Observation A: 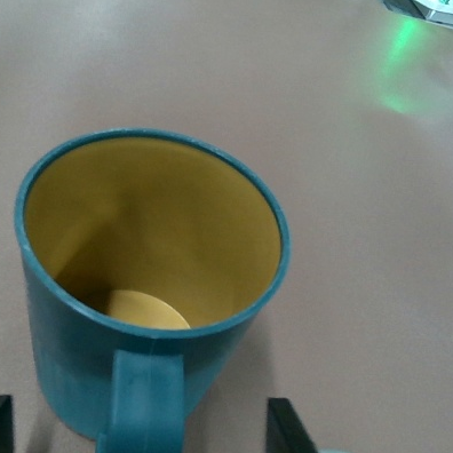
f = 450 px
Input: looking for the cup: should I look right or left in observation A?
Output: left
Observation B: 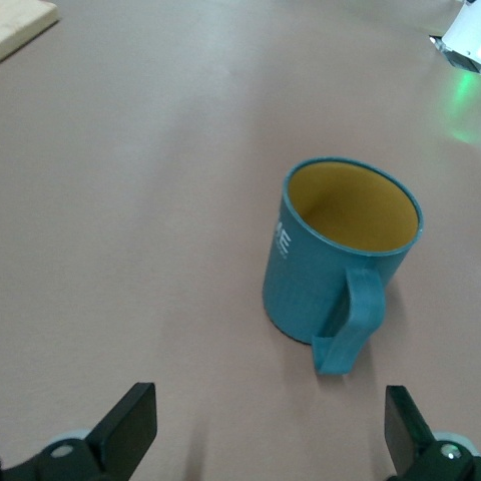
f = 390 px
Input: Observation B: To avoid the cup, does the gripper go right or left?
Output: left
